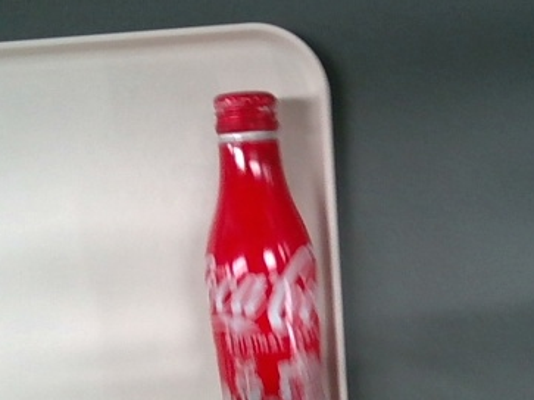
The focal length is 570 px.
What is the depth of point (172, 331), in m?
0.306
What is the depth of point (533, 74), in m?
0.277
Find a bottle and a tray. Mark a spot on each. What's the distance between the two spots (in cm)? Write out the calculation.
Bottle: pixel (265, 336), depth ~ 25.7 cm
Tray: pixel (25, 262), depth ~ 30.3 cm
Difference in the image plane ~ 13.8 cm
Depth difference = 30.3 - 25.7 = 4.6 cm
Distance = sqrt(difference in the image plane**2 + depth difference**2) = sqrt(13.8**2 + 4.6**2) = 14.5 cm
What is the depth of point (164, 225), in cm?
29.7
